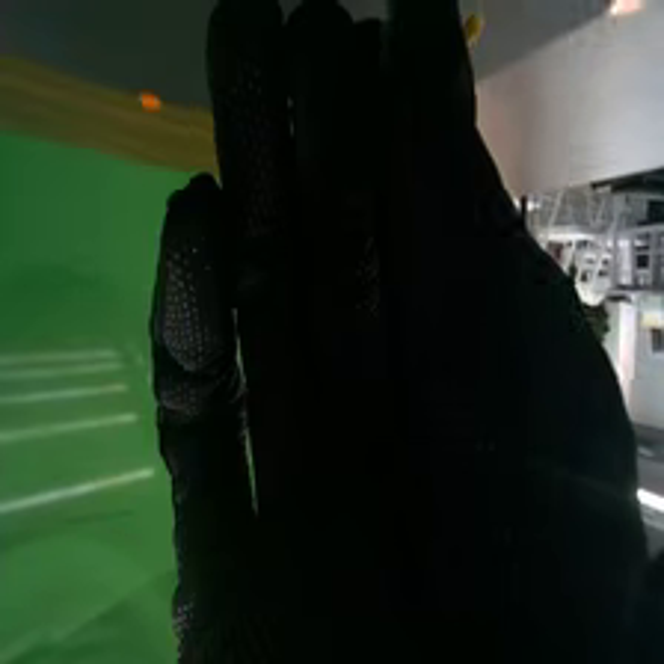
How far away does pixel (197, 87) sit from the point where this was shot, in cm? It's roughly 21.1 cm from the lens.
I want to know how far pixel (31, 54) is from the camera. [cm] Estimated at 18.4 cm.
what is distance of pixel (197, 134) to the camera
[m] Roughly 0.265 m from the viewpoint.
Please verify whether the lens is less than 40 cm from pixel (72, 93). yes
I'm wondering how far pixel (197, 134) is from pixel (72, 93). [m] That's roughly 0.078 m.
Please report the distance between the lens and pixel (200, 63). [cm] It's about 19.3 cm away.
